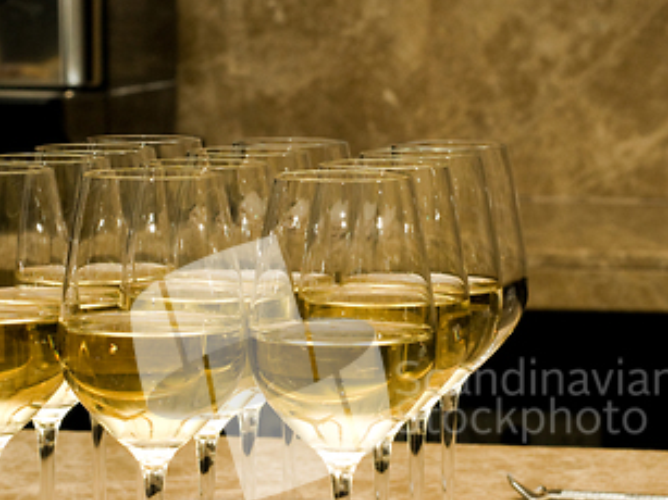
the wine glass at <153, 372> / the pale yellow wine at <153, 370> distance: 0.1 centimetres
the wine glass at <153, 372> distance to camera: 91.3 centimetres
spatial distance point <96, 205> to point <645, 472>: 49.1 centimetres
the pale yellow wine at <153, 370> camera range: 91.3 centimetres
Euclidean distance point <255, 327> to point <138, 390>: 5.4 centimetres
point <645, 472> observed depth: 131.6 centimetres
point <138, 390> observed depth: 91.7 centimetres
